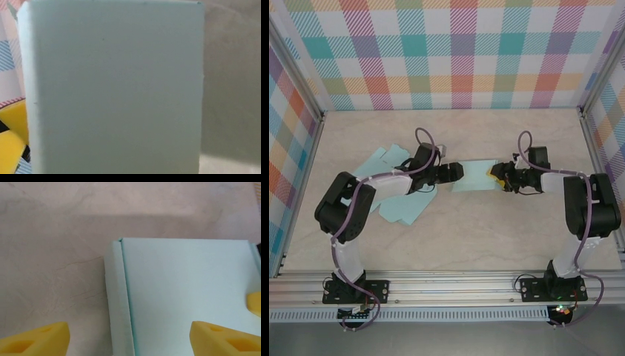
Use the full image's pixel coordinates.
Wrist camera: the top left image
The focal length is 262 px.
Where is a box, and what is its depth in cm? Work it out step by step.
Location: (115, 105)
Edge pixels: (28, 121), (200, 121)
Span in the image = 200 − 28 = 172 px
Physical span ≈ 4.2 cm
Distance from the camera = focal length × physical span / span in the image = 262 × 4.2 / 172 = 6.4 cm
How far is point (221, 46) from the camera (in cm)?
10.9
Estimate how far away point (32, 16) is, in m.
0.052
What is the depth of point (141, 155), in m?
0.064
